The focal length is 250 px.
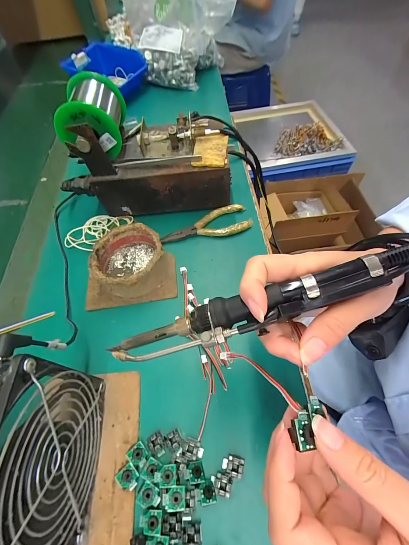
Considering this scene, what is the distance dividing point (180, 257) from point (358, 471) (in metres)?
0.264

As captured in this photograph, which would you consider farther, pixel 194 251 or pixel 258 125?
pixel 258 125

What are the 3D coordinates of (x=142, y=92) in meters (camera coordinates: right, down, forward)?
(-0.141, -0.414, 0.578)

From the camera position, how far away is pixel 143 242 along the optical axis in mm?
339

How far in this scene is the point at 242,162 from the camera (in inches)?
16.89

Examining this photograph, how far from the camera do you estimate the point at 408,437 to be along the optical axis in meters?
0.207

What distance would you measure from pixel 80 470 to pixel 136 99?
0.691 metres

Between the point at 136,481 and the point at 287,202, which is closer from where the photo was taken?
the point at 136,481

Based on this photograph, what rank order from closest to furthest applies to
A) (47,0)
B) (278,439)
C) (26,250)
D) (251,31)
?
(278,439)
(26,250)
(47,0)
(251,31)

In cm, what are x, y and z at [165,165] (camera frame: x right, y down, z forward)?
(-4.9, -13.6, 31.8)

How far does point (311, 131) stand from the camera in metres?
1.061

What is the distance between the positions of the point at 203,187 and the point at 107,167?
4.72 inches

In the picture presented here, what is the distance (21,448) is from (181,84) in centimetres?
65.8

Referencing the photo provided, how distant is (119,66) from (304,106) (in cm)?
100.8

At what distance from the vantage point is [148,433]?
23.0 centimetres

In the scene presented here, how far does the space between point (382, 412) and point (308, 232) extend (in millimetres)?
619

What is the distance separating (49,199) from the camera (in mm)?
401

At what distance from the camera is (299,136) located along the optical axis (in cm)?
104.1

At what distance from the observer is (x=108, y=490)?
21.1 cm

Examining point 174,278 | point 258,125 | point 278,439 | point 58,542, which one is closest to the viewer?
point 278,439

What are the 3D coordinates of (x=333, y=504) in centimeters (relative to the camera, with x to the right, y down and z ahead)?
(6.9, 12.4, 12.9)

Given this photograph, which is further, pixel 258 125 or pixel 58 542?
pixel 258 125

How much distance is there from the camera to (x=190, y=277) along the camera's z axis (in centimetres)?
30.9
